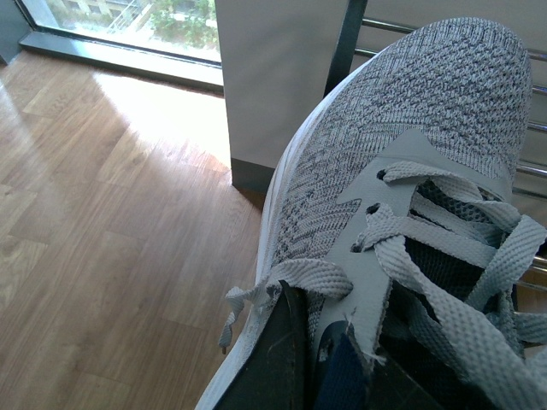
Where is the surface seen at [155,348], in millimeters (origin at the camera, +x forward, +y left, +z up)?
(656, 227, -267)

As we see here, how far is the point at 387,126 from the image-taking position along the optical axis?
0.12 meters

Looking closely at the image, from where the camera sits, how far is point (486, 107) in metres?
0.13

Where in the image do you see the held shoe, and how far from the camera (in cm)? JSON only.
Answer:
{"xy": [409, 170], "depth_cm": 10.0}

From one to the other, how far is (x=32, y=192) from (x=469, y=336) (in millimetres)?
996

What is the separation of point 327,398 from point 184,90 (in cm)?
111.2

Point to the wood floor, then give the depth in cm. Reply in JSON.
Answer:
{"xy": [102, 214], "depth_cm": 80.6}

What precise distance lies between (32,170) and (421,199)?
101.9cm

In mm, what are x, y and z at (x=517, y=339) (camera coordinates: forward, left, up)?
(83, -60, -32)

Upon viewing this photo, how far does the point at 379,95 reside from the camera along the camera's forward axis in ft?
0.43

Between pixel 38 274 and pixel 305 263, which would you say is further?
pixel 38 274

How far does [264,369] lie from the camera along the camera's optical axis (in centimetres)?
6.2

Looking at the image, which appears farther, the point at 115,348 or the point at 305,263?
the point at 115,348

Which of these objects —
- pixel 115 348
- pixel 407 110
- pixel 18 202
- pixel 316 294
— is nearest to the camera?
pixel 316 294

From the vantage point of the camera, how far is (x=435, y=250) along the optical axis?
0.09 meters

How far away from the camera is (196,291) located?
0.72 metres

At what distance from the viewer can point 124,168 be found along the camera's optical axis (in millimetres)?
882

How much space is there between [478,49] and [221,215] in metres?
0.72

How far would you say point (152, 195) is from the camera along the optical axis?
2.760ft
